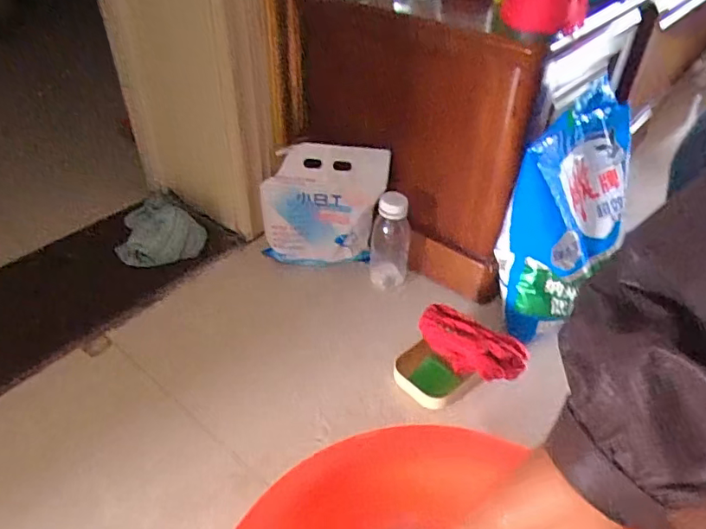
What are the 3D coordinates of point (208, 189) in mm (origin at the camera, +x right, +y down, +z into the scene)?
(-353, -184, 1300)

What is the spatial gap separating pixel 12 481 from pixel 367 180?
0.58m

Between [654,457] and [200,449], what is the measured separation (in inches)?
18.82

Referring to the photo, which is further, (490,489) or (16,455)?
(16,455)

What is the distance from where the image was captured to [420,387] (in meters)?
0.66

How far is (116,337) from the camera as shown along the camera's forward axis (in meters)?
0.75

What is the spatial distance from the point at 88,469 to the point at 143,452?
0.06 metres

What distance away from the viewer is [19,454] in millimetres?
595

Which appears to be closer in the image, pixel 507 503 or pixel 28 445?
pixel 507 503

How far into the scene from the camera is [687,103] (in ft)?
4.99

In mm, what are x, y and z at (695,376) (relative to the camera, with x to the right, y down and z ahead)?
(187, 61, 290)

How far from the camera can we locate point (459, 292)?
800 millimetres

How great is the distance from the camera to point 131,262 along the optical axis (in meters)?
0.86

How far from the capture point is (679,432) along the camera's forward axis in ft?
0.99

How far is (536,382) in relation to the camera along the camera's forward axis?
0.65 meters

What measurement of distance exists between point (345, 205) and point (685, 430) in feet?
1.93

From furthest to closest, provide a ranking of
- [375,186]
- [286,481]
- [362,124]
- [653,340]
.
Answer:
[362,124] → [375,186] → [286,481] → [653,340]

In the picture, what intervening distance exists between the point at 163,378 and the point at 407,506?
1.241ft

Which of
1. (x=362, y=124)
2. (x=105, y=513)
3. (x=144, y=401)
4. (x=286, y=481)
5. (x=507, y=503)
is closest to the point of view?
(x=507, y=503)

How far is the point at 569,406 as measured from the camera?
36.8cm

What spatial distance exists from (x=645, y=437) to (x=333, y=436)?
38.6cm

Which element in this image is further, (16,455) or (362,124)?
(362,124)

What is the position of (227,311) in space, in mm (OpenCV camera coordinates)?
(-191, 72, 804)
